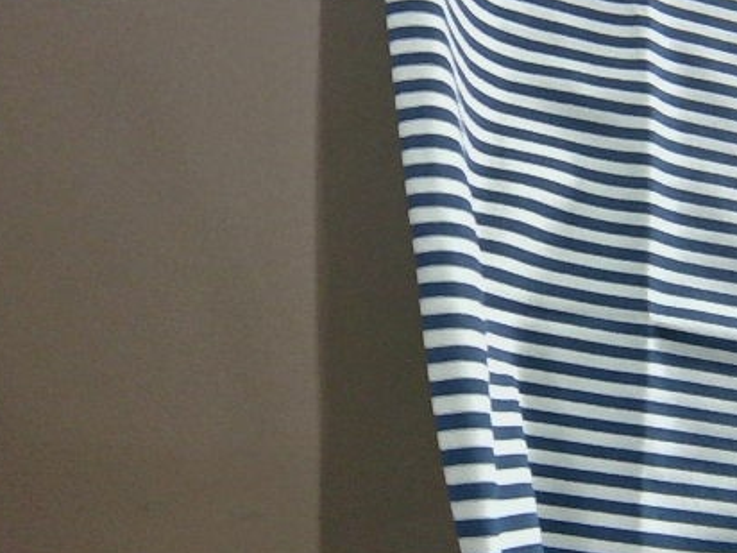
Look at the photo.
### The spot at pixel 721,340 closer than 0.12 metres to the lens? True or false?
false

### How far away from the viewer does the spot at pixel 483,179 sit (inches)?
8.1 inches

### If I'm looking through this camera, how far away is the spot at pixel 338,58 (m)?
0.205 metres

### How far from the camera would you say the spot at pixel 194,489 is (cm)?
19.0 centimetres

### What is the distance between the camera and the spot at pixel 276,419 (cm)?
19.4 centimetres

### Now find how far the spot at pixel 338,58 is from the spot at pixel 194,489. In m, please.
0.107 metres

